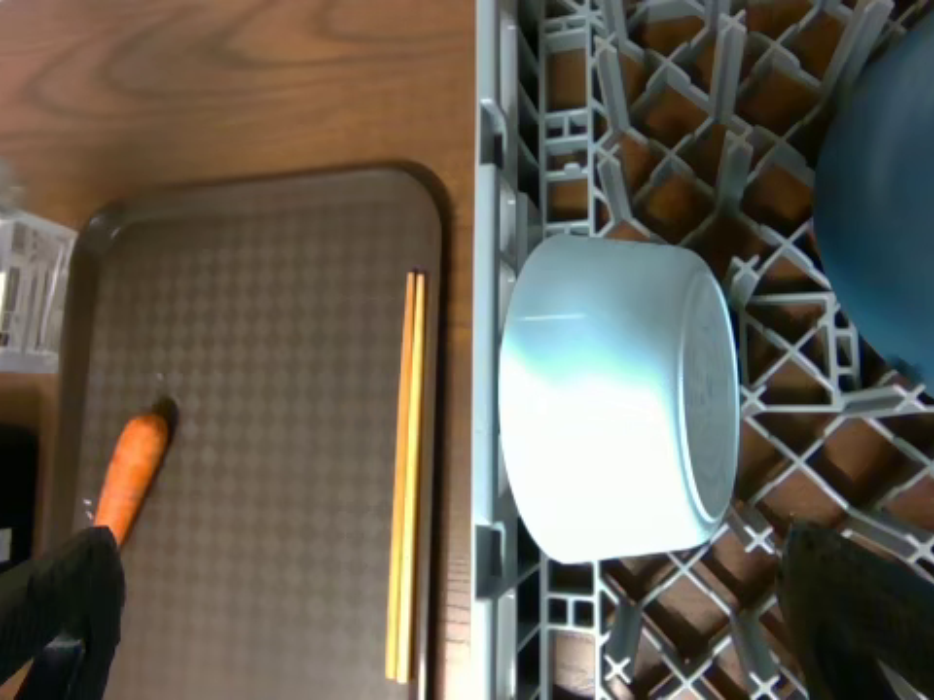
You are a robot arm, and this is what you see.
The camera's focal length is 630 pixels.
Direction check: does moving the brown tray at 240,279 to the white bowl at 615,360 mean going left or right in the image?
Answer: right
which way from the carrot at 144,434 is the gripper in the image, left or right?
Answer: right
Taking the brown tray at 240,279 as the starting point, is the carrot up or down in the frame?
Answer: down
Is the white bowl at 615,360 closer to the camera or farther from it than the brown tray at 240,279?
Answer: closer
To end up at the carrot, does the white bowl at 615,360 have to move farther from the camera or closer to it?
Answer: farther
